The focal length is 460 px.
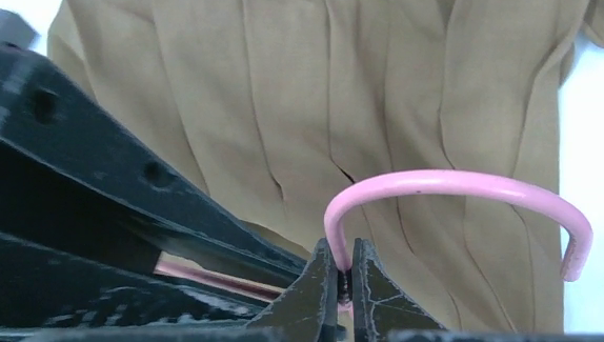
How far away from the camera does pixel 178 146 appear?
0.35 metres

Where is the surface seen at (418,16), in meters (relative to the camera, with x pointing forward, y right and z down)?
(0.314, 0.081, -0.107)

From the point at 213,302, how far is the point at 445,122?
0.762 ft

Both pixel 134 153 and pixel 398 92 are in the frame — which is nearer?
pixel 134 153

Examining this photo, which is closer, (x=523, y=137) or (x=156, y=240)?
(x=156, y=240)

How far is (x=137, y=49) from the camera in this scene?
1.112ft

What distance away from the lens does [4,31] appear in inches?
4.76

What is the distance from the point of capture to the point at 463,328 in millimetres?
300

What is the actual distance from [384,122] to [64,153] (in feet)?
0.80

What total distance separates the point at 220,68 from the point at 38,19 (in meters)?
0.20

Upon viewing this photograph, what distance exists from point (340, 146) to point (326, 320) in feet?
0.82

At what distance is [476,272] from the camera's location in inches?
11.78

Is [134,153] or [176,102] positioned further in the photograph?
[176,102]

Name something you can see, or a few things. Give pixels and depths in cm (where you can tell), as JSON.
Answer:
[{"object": "skirt", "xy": [328, 68], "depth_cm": 32.8}, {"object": "curved hook", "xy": [455, 182]}]

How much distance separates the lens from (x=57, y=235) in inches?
4.82

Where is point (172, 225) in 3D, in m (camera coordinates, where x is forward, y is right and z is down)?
(0.129, -0.035, 0.015)

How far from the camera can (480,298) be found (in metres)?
0.30

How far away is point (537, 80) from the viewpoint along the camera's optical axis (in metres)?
0.29
